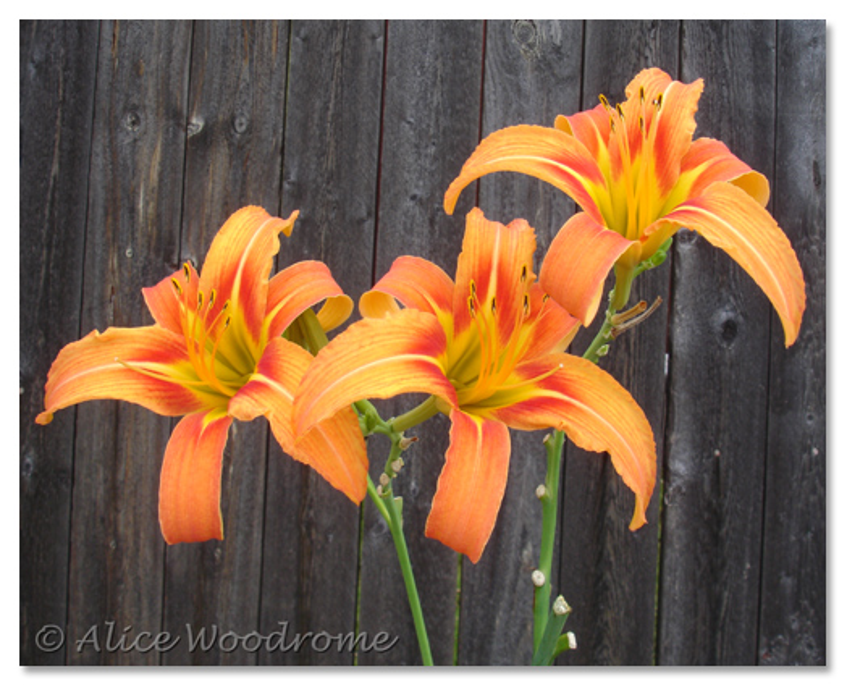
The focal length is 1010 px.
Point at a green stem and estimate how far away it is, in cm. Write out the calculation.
Position in the image: (555, 484)
Opposite edges: (535, 652), (616, 270)
Apparent size = √((616 − 535)² + (652 − 270)²) = 390 px
Actual size ≈ 16.5 cm
Depth = focal length × actual size / apparent size = 1010 × 16.5 / 390 = 42.7 cm
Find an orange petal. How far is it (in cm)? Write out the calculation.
Position in the image: (125, 382)
Opposite edges: (50, 372), (222, 396)
Apparent size = √((222 − 50)² + (396 − 372)²) = 174 px
Actual size ≈ 6.8 cm
Depth = focal length × actual size / apparent size = 1010 × 6.8 / 174 = 39.5 cm
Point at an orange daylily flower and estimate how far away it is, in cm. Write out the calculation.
Position in the image: (479, 375)
Opposite edges: (362, 301), (653, 482)
Apparent size = √((653 − 362)² + (482 − 301)²) = 343 px
Actual size ≈ 12.8 cm
Depth = focal length × actual size / apparent size = 1010 × 12.8 / 343 = 37.7 cm
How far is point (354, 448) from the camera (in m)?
0.353
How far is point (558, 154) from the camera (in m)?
0.394
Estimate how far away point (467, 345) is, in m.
0.393
